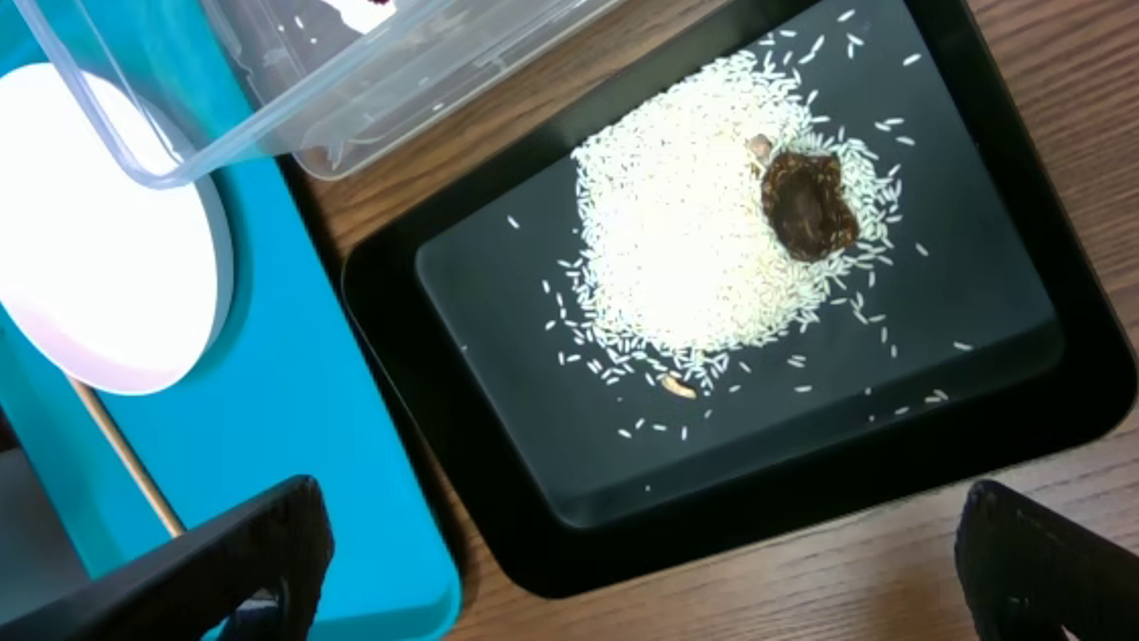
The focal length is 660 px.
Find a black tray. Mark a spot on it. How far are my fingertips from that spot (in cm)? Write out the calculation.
Where the fingertips would meet: pixel (638, 515), depth ≈ 9.5 cm
Black tray: pixel (597, 508), depth ≈ 33.2 cm
Forward = object depth - fingertip depth = 33.2 - 9.5 = 23.7 cm
Right of the fingertips ≈ -2.1 cm
Down from the fingertips ≈ 8.3 cm
Distance = √(forward² + right² + down²) = √(23.7² + (-2.1)² + 8.3²) = 25.2 cm
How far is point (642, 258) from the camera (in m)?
0.290
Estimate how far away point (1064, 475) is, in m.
0.260
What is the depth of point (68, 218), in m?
0.388
